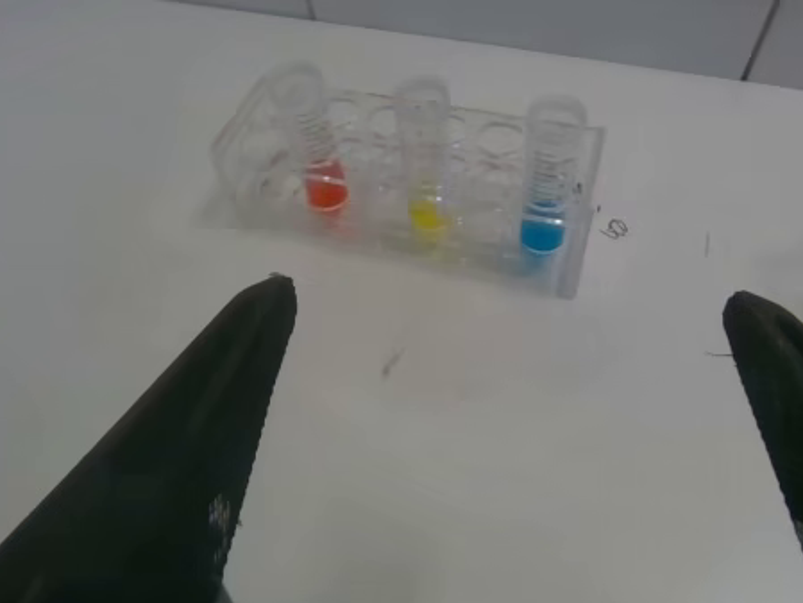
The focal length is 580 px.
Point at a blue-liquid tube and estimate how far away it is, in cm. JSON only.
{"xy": [558, 117], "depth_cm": 29.4}
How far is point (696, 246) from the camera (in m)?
0.397
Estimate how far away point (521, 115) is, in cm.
47.7
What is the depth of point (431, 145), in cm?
32.9
